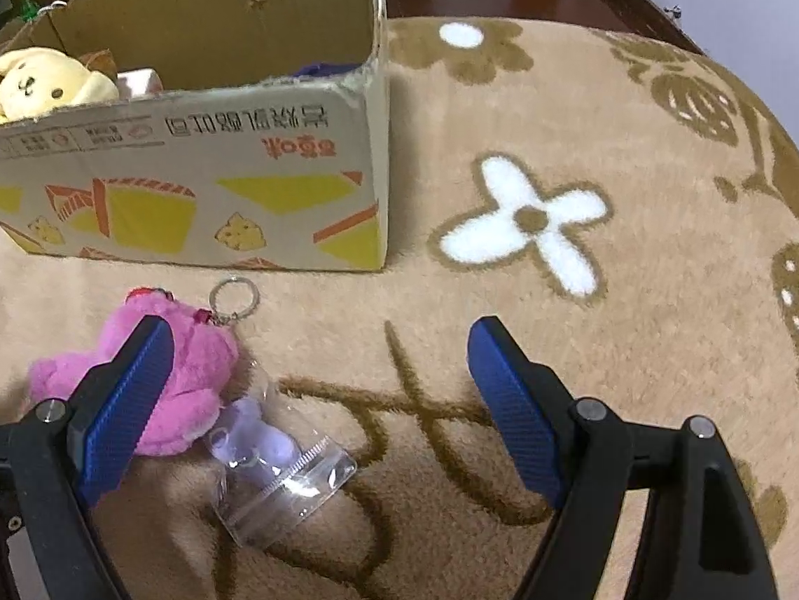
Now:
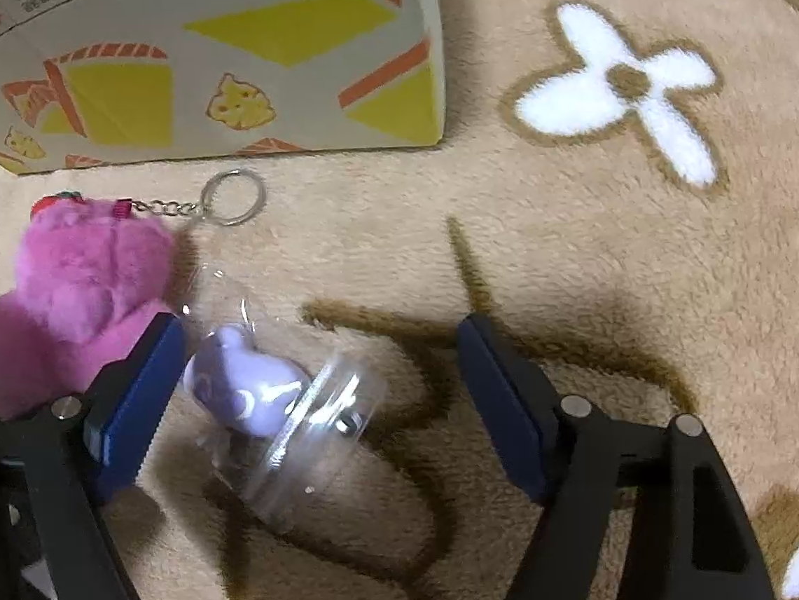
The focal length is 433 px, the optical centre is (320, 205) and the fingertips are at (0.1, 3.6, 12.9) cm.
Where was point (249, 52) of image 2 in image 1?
[255, 202]
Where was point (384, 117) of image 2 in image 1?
[343, 250]
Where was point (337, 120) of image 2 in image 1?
[310, 250]
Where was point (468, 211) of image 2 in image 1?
[401, 317]
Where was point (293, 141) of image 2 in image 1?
[275, 261]
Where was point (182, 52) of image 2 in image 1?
[206, 195]
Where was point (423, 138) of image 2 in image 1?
[370, 265]
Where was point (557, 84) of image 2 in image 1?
[474, 224]
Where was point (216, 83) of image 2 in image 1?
[227, 218]
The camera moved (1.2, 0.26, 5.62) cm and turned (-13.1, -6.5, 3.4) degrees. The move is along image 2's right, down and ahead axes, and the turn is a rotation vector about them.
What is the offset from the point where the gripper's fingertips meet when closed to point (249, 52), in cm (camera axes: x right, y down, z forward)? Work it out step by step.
Same point in image 1: (255, 202)
Lens distortion: small
With the camera's turn undone = (255, 202) rotated by (13.1, 6.5, -3.4) degrees = (301, 104)
Shift in x = 301 − 249 = 52 px
Pixels from centre = 301 − 320 = -19 px
Depth = (focal length × move right − pixels from centre × move ahead) / shift = (433 × 1.2 − (-19) × 5.62) / 52 = (519.6 − (-106.78)) / 52 = 626.38 / 52 = 12.0 cm
Right of the camera ≈ -2.1 cm
Down from the camera ≈ -4.5 cm
Offset = (right, down, depth) − fingertips = (-2.1, -4.5, 12.0) − (0.1, 3.6, 12.9) = (-2.2, -8.1, -0.9) cm
Between the fingers? no
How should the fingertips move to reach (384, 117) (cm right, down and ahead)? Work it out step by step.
Same point in image 1: (343, 250)
Lens distortion: too large to triangulate
Depth ≈ 13.3 cm
Right of the camera = (x − centre x) × depth / focal length = (384 − 320) × 13.3 / 433 = 2.0 cm
Down from the camera = (y − centre y) × depth / focal length = (117 − 205) × 13.3 / 433 = -2.7 cm
Offset = (right, down, depth) − fingertips = (2.0, -2.7, 13.3) − (0.1, 3.6, 12.9) = (1.9, -6.3, 0.4) cm
Between the fingers? no
